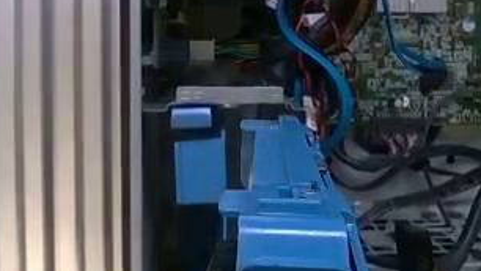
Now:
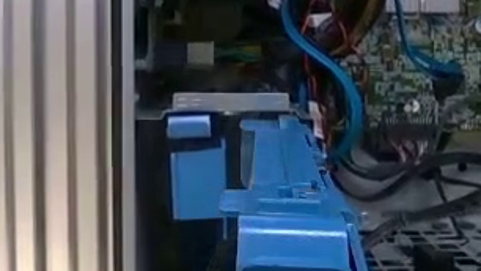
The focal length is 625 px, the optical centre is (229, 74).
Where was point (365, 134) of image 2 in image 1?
[357, 128]
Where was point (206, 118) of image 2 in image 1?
[207, 110]
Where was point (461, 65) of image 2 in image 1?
[447, 62]
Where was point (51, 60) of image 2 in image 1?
[59, 57]
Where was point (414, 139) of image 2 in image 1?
[404, 132]
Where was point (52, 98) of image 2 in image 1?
[60, 93]
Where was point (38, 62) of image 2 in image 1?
[47, 59]
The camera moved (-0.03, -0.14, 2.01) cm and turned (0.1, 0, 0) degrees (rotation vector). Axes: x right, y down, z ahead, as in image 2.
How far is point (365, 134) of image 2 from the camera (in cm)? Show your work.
In image 1: (357, 128)
Lens distortion: small
With the camera's turn undone = (357, 128) rotated by (-0.1, 0, 0) degrees = (357, 129)
Parallax in x = 357 - 365 = -8 px, too small to triangulate
Depth by eye ~ 38.2 cm
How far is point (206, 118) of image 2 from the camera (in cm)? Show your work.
In image 1: (207, 110)
Lens distortion: small
With the camera's turn undone = (207, 110) rotated by (-0.1, 0, 0) degrees = (207, 111)
Parallax in y = 111 - 118 = -7 px, too small to triangulate
Depth by eye ~ 23.4 cm
